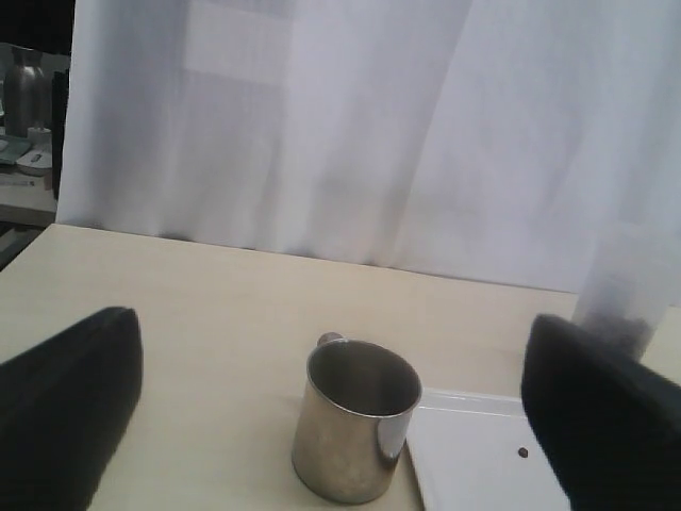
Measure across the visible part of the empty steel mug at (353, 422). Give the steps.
Real span ≈ 7.4 cm
Edges: (301, 404), (404, 441)
Span in pixels = √((404 − 301)² + (441 − 404)²) = 109 px
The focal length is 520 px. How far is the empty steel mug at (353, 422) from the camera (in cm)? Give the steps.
Depth = focal length × real span / span in pixels = 520 × 7.4 / 109 = 35.3 cm
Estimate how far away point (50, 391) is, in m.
0.085
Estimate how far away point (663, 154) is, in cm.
69.3
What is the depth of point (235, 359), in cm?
48.0
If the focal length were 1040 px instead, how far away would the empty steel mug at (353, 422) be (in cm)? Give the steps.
Depth = focal length × real span / span in pixels = 1040 × 7.4 / 109 = 70.6 cm
